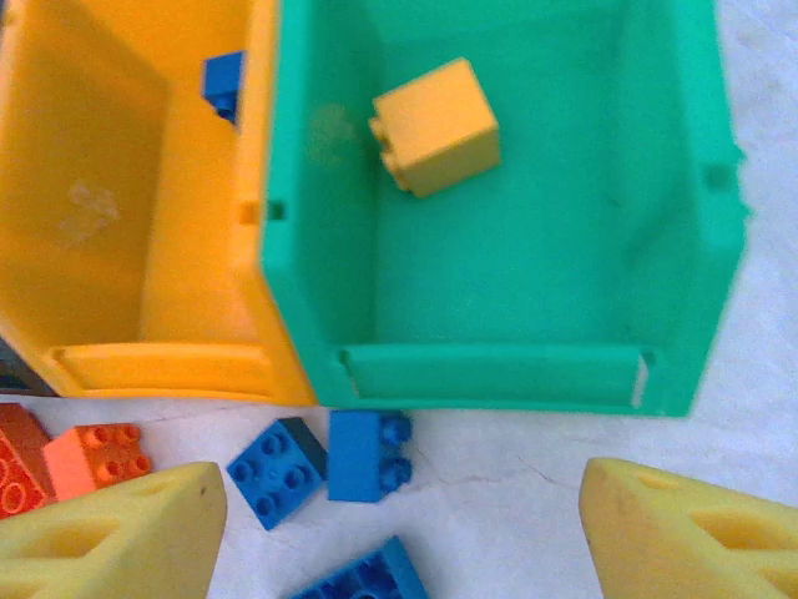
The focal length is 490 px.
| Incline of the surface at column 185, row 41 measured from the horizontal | 89 degrees |
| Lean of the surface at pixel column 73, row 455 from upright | 87 degrees |
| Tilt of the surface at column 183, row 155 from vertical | 88 degrees |
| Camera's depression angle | 71 degrees |
